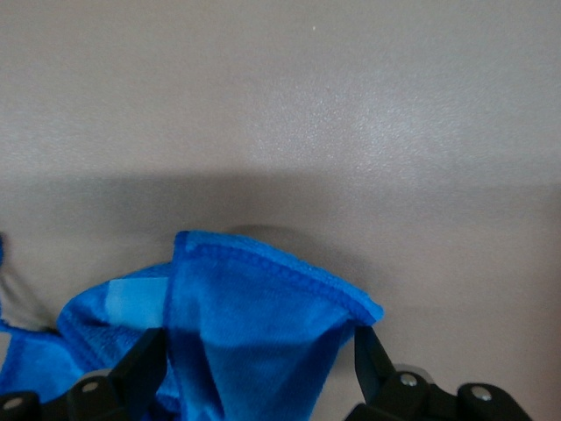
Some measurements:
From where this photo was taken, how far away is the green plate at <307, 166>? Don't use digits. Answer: Green plate not found.
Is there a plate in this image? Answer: No.
